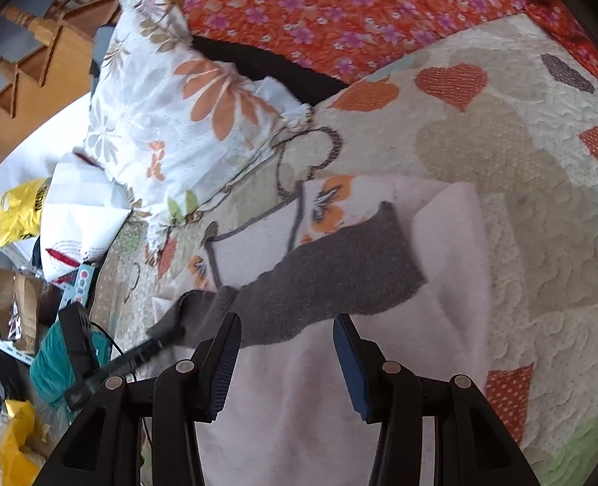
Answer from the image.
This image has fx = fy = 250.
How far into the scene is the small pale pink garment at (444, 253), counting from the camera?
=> Close to 5.4 in.
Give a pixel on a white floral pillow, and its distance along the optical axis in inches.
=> (176, 108), 11.7 in
